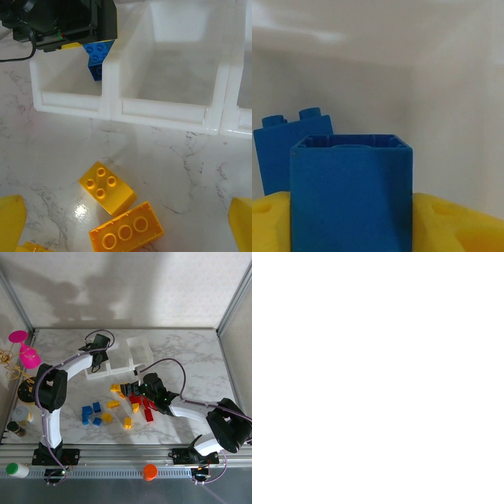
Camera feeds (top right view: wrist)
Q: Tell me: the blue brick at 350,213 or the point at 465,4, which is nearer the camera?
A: The blue brick at 350,213.
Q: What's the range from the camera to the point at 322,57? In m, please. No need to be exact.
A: 0.16 m.
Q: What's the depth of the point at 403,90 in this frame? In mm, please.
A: 169 mm.
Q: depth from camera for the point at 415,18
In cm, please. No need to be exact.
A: 11 cm.
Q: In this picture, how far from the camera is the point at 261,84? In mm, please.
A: 157 mm.
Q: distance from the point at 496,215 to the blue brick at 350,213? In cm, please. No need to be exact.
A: 4 cm.
